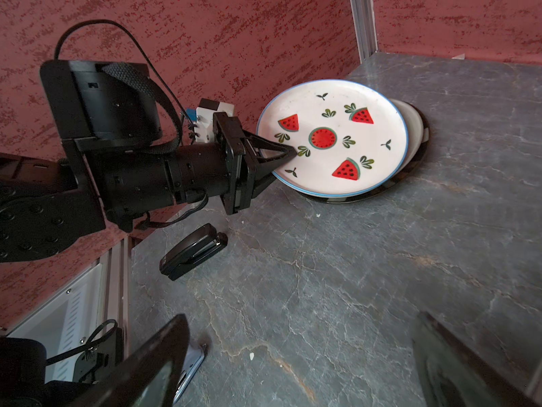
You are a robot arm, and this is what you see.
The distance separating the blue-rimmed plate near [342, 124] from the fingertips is 297 mm.
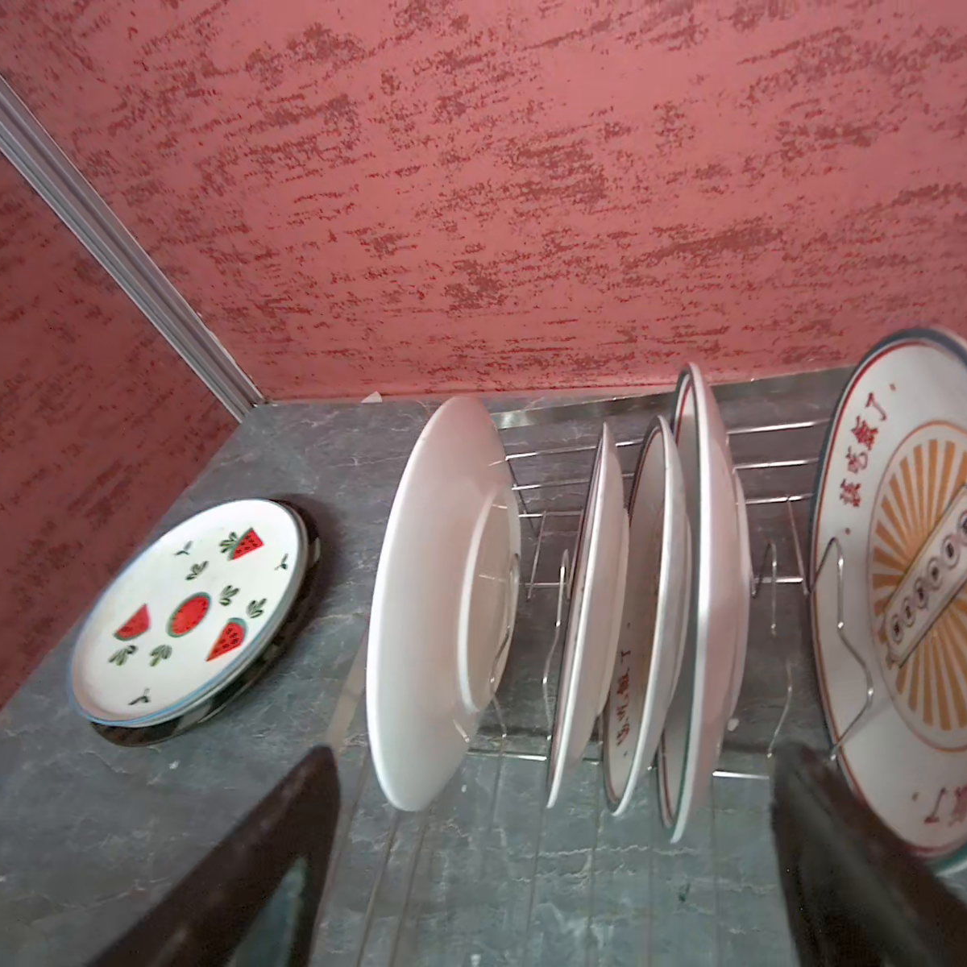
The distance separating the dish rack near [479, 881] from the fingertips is 276 mm.
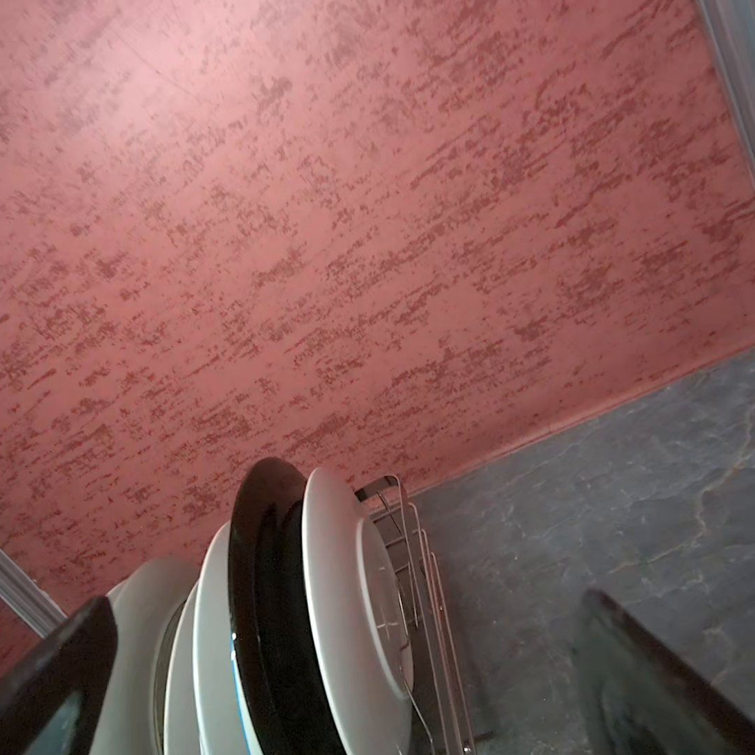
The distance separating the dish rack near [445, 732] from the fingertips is 340 mm.
